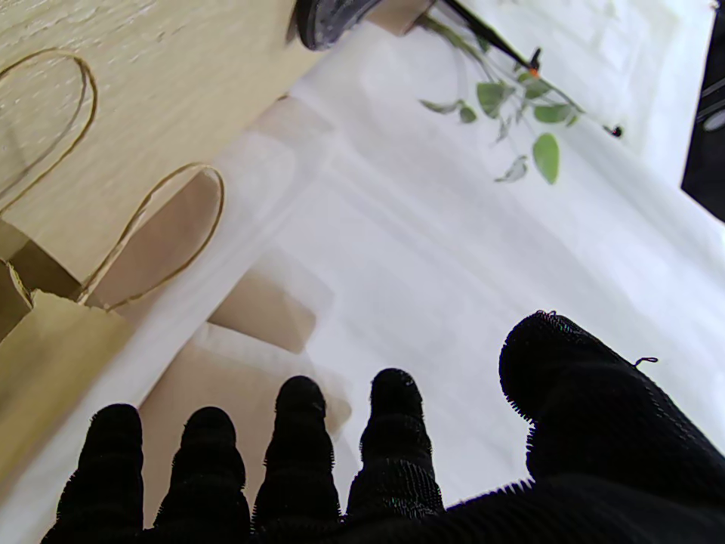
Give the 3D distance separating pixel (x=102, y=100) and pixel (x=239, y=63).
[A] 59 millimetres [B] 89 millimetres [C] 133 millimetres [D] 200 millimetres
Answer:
D
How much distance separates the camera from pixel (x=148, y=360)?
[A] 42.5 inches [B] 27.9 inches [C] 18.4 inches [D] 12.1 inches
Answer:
C
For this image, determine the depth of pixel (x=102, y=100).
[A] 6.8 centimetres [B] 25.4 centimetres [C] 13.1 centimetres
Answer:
B
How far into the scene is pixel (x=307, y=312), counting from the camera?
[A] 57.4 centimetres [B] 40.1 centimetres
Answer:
A
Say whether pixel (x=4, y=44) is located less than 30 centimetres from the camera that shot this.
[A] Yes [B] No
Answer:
A
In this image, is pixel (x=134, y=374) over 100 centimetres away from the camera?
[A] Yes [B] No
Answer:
B
